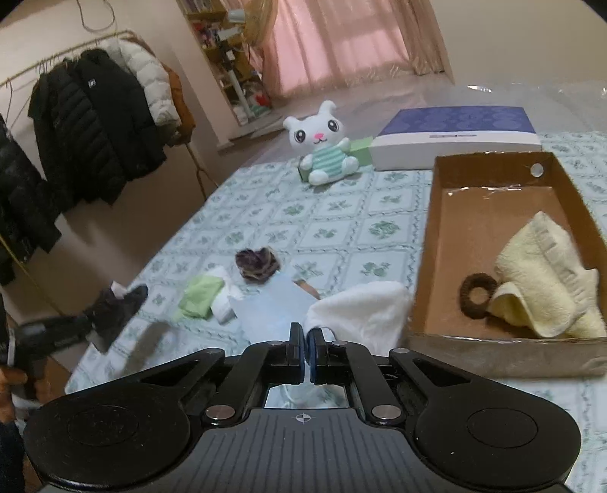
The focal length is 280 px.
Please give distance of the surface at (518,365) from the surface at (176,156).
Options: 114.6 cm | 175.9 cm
175.9 cm
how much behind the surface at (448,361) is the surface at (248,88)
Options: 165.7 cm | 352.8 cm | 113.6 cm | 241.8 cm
165.7 cm
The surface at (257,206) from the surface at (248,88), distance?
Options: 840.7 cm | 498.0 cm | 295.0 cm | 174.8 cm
174.8 cm
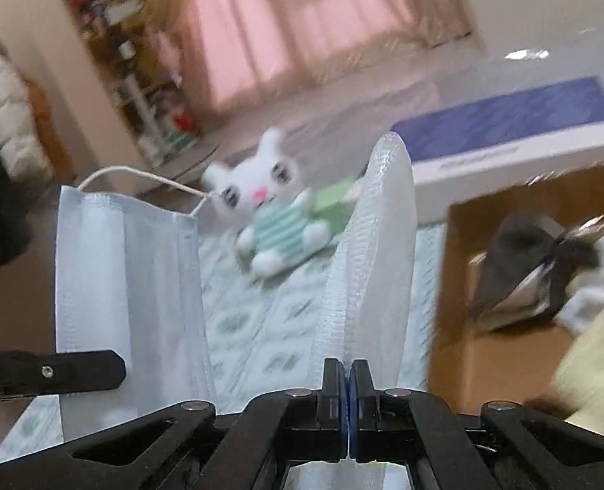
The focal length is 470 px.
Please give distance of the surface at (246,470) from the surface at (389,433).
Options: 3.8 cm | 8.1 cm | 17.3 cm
3.8 cm
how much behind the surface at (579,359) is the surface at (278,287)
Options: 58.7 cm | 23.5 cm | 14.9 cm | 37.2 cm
37.2 cm
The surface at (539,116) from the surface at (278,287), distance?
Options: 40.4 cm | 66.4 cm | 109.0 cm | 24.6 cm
40.4 cm
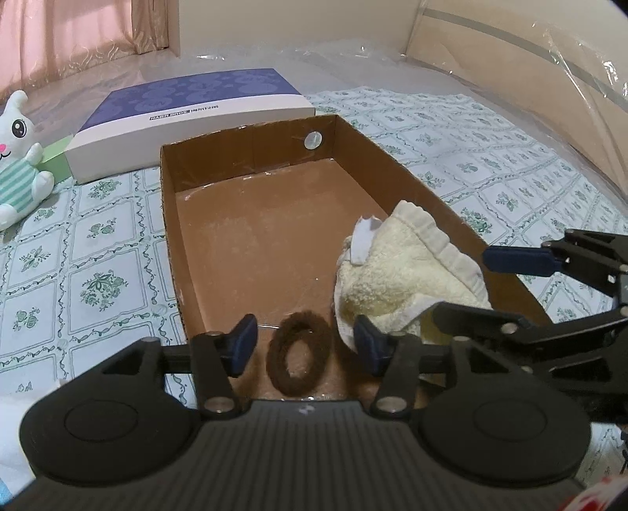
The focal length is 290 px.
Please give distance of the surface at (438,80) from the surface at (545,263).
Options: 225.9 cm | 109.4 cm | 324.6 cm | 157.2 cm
109.4 cm
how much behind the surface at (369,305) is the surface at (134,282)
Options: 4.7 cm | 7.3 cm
7.3 cm
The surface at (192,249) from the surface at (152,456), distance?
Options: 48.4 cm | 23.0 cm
23.0 cm
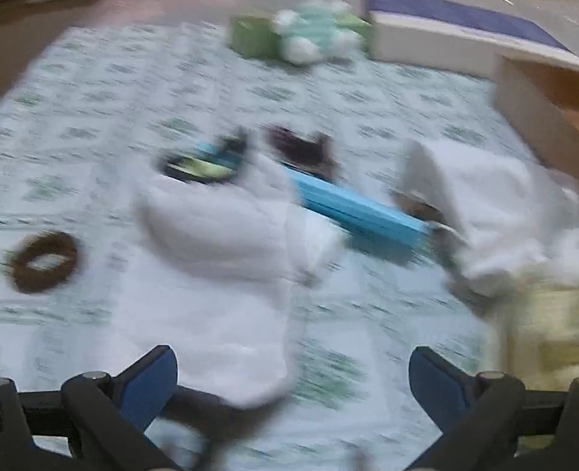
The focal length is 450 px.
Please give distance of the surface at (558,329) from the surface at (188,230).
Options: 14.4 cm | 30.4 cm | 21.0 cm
21.0 cm
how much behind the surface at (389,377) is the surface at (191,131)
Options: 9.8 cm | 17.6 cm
17.6 cm
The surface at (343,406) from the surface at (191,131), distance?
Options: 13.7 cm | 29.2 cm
29.2 cm
